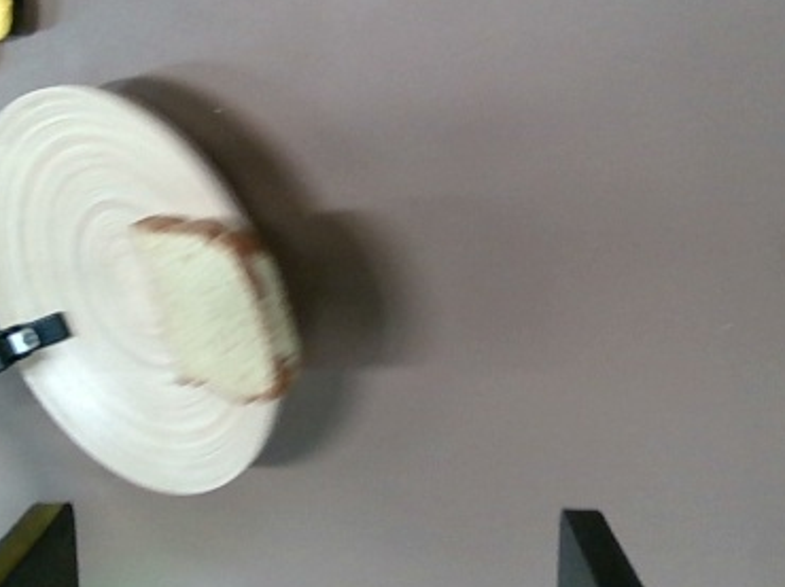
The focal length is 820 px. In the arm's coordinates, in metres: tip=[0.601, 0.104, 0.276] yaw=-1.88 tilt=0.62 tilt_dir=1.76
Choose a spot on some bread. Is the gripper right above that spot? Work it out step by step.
Bread: at (215, 282)
Where the gripper would land: (665, 157)
Gap right in the picture ≈ -0.272 m
Gap up in the picture ≈ -0.125 m
Picture right, in the arm's axes = (cos(yaw), sin(yaw)) = (cos(-1.88), sin(-1.88)) = (-0.304, -0.953)
Picture up, in the arm's axes = (-sin(yaw), cos(yaw)) = (0.953, -0.304)
Move = gap right × picture right + gap up × picture up = -0.272 × (-0.304, -0.953) + (-0.125) × (0.953, -0.304) = (-0.036, 0.297) m
Target = tip + move = (0.601, 0.104) + (-0.036, 0.297) = (0.565, 0.401) m
Length of the move = √((-0.036)² + 0.297²) = 0.299 m
Lined up (within 0.02 m)? 0.299 ≥ 0.02, so no
